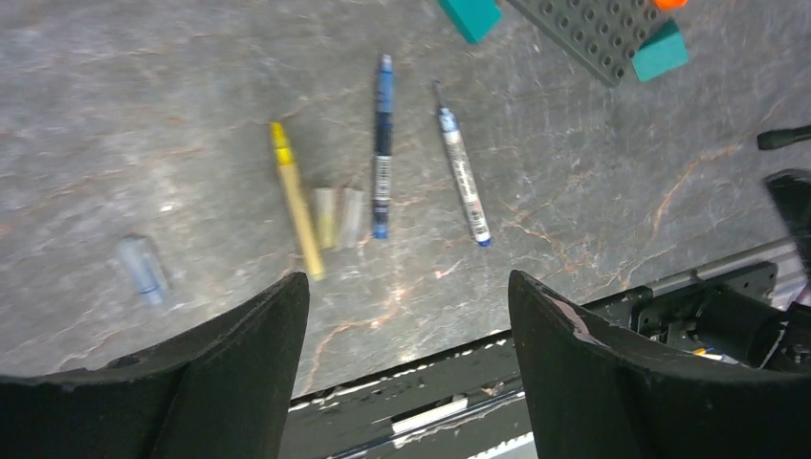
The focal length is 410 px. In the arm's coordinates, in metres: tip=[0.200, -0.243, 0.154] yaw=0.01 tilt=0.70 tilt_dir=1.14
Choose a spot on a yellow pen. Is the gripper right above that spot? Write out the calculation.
Yellow pen: pixel (285, 162)
Going straight down, the gripper lands at: (338, 210)
Gap right in the image ~ -0.032 m
Gap up in the image ~ 0.033 m
Image right, in the arm's axes = (cos(yaw), sin(yaw)) = (cos(0.01), sin(0.01)) = (1.000, 0.010)
Image up, in the arm's axes = (-sin(yaw), cos(yaw)) = (-0.010, 1.000)
Move = gap right * image right + gap up * image up = -0.032 * (1.000, 0.010) + 0.033 * (-0.010, 1.000) = (-0.032, 0.033) m
New position = tip + move = (0.200, -0.243) + (-0.032, 0.033) = (0.168, -0.210) m
Length of the move = sqrt((-0.032)**2 + 0.033**2) = 0.046 m
Lined up (within 0.02 m)? 0.046 >= 0.02, so no
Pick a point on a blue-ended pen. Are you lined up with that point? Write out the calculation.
Blue-ended pen: pixel (381, 198)
Going straight down, the gripper lands at: (338, 210)
Gap right in the image ~ 0.028 m
Gap up in the image ~ 0.006 m
Image right, in the arm's axes = (cos(yaw), sin(yaw)) = (cos(0.01), sin(0.01)) = (1.000, 0.010)
Image up, in the arm's axes = (-sin(yaw), cos(yaw)) = (-0.010, 1.000)
Move = gap right * image right + gap up * image up = 0.028 * (1.000, 0.010) + 0.006 * (-0.010, 1.000) = (0.028, 0.006) m
New position = tip + move = (0.200, -0.243) + (0.028, 0.006) = (0.228, -0.237) m
Length of the move = sqrt(0.028**2 + 0.006**2) = 0.029 m
Lined up (within 0.02 m)? 0.029 >= 0.02, so no
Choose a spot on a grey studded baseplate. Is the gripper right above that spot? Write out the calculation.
Grey studded baseplate: pixel (601, 29)
Going straight down, the gripper lands at: (338, 210)
Gap right in the image ~ 0.193 m
Gap up in the image ~ 0.120 m
Image right, in the arm's axes = (cos(yaw), sin(yaw)) = (cos(0.01), sin(0.01)) = (1.000, 0.010)
Image up, in the arm's axes = (-sin(yaw), cos(yaw)) = (-0.010, 1.000)
Move = gap right * image right + gap up * image up = 0.193 * (1.000, 0.010) + 0.120 * (-0.010, 1.000) = (0.192, 0.122) m
New position = tip + move = (0.200, -0.243) + (0.192, 0.122) = (0.392, -0.121) m
Length of the move = sqrt(0.192**2 + 0.122**2) = 0.227 m
Lined up (within 0.02 m)? 0.227 >= 0.02, so no
